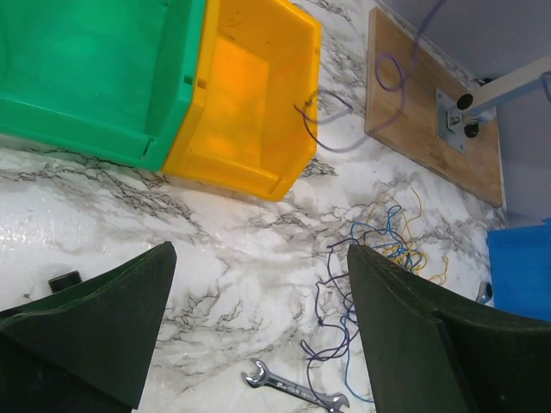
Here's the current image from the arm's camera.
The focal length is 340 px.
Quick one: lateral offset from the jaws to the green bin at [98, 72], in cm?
Probably 14.2 centimetres to the left.

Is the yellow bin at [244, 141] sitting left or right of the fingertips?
That's left.

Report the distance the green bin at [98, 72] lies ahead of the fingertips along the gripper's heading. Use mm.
I'd say 184 millimetres.

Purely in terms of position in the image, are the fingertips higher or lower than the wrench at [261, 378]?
In the image, the fingertips appear higher than the wrench at [261, 378].

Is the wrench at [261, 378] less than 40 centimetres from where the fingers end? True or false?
True

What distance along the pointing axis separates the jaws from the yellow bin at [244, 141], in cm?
Approximately 20.0 centimetres.

